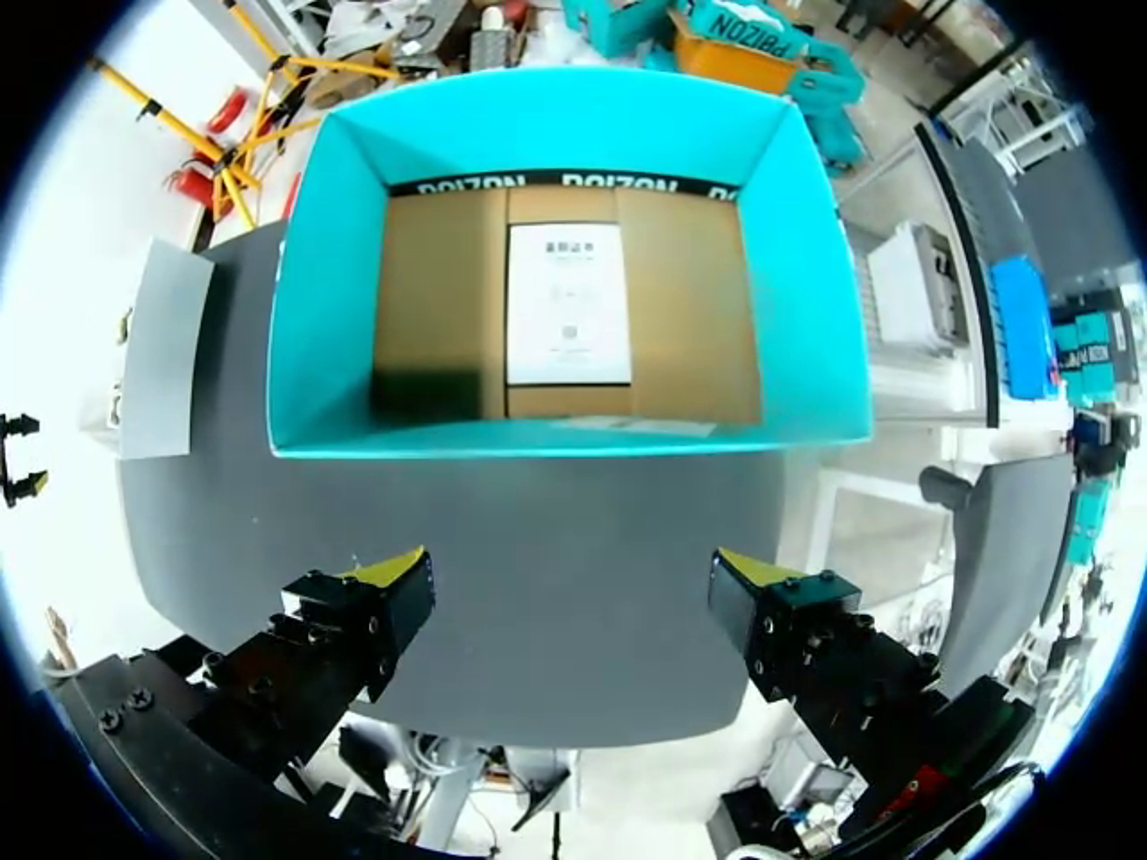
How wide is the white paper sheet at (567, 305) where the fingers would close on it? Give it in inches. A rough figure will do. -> 4
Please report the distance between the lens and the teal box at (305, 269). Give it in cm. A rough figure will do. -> 21
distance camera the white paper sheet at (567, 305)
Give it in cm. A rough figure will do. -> 34
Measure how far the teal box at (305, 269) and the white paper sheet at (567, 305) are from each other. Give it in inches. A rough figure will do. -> 9
